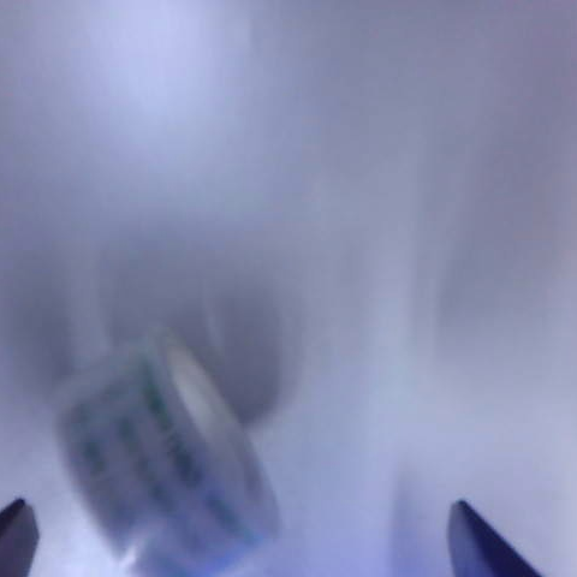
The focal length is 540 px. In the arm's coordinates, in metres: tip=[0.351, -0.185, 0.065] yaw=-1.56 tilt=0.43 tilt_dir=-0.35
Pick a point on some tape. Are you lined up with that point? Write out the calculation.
Tape: at (164, 451)
Spot straight below the gripper: (238, 505)
Gap right in the image ≈ -0.013 m
Gap up in the image ≈ 0.011 m
Image right, in the arm's axes = (cos(yaw), sin(yaw)) = (cos(-1.56), sin(-1.56)) = (0.011, -1.000)
Image up, in the arm's axes = (-sin(yaw), cos(yaw)) = (1.000, 0.011)
Move = gap right × image right + gap up × image up = -0.013 × (0.011, -1.000) + 0.011 × (1.000, 0.011) = (0.011, 0.013) m
Goal = tip + move = (0.351, -0.185) + (0.011, 0.013) = (0.362, -0.172) m
Length of the move = √(0.011² + 0.013²) = 0.017 m
Lined up (within 0.02 m)? 0.017 < 0.02, so yes
